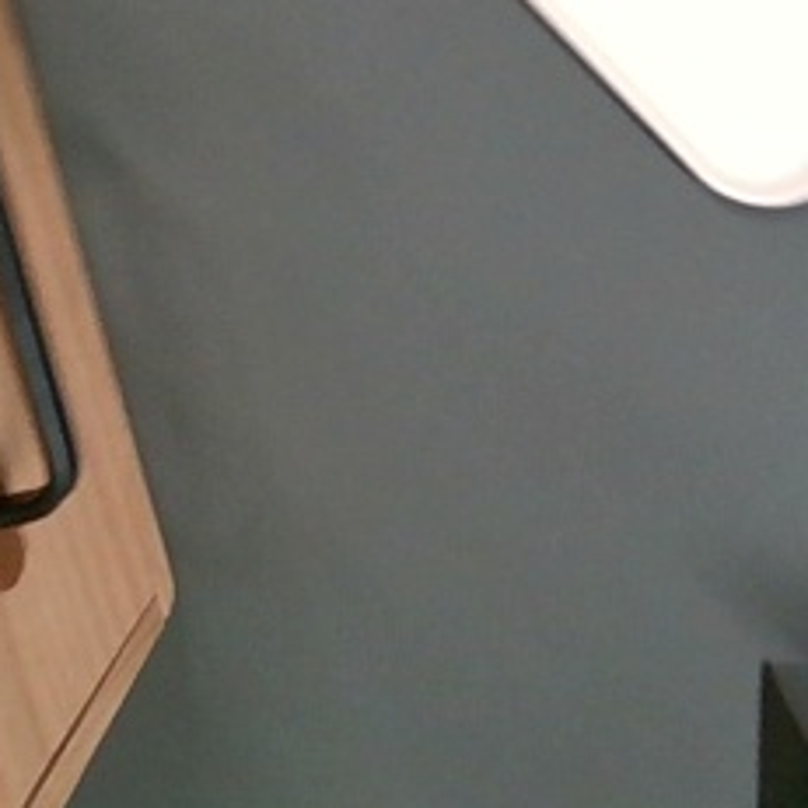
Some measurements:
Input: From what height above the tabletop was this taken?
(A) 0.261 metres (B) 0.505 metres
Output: (B) 0.505 metres
